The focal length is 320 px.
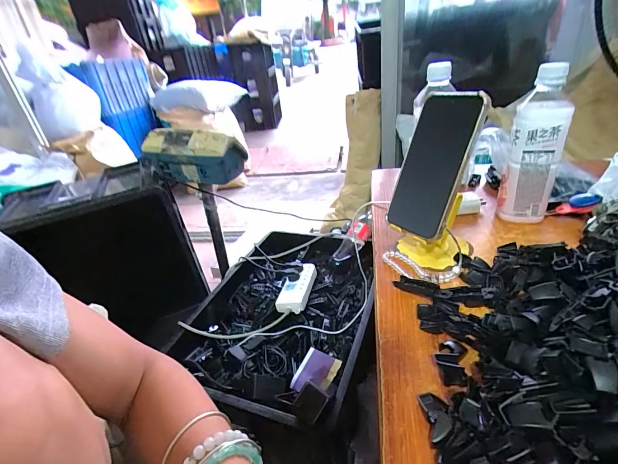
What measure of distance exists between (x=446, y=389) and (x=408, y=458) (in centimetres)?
6.7

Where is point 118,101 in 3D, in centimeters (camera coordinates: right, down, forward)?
(-128.9, -88.7, 219.4)

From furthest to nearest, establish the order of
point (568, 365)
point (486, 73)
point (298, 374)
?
point (486, 73) → point (298, 374) → point (568, 365)

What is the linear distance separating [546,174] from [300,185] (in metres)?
1.886

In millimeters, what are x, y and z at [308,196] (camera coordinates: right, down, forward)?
(-2, -228, 2108)

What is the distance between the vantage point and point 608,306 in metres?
0.244

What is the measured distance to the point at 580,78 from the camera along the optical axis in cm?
103.6

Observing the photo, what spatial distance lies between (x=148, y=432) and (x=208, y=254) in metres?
1.427

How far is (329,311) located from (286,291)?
134 millimetres

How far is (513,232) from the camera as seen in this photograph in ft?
1.500

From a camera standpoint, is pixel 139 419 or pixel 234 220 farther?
pixel 234 220

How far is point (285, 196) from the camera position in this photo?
2.127 m

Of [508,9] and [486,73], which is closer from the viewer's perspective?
[508,9]

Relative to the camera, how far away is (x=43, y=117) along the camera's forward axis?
1.808 m

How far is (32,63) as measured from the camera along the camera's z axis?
190.9 cm

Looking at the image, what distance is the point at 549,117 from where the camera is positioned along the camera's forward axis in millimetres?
408

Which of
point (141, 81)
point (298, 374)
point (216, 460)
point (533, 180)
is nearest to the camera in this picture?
point (216, 460)

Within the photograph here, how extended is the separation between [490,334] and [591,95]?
1113mm

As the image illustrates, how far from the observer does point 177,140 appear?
86.5 centimetres

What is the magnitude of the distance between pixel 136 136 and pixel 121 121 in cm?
12.4

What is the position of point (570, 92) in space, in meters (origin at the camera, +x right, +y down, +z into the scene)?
(0.854, -0.454, 1.055)

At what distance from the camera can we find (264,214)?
1774 mm

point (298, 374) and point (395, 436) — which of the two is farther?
point (298, 374)
